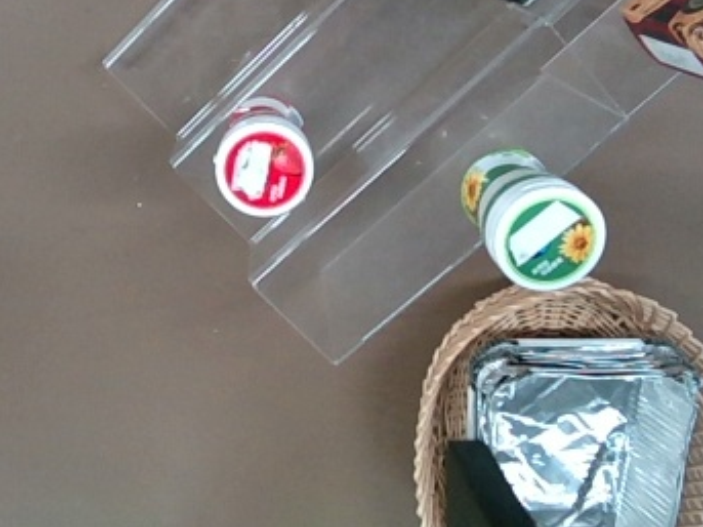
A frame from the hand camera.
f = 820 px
Distance of the point at (x=390, y=366) from the lens? Give it in millimeters. Number only. -> 664
Work out how far the point at (x=478, y=507) is from the camera's viewpoint. Give it in millimeters. Number only. -> 125
From this vantage point, how far off is the point at (x=171, y=240)? Give it in millimeters. Number only. -> 606
